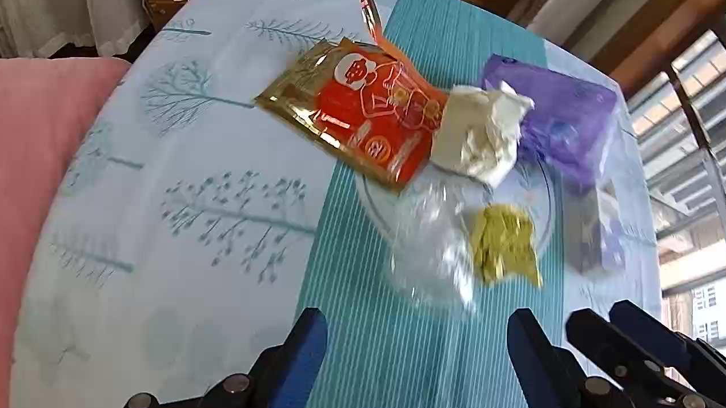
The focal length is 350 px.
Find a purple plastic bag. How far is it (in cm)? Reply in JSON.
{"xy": [557, 115], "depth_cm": 30.9}
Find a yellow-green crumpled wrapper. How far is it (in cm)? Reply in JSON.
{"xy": [503, 243], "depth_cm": 25.5}
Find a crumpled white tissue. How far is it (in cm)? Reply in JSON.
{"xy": [483, 132], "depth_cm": 24.8}
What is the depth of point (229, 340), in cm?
20.3
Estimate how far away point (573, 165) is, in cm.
31.4
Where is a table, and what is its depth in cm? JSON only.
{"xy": [146, 298], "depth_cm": 19.0}
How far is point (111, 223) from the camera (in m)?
0.195
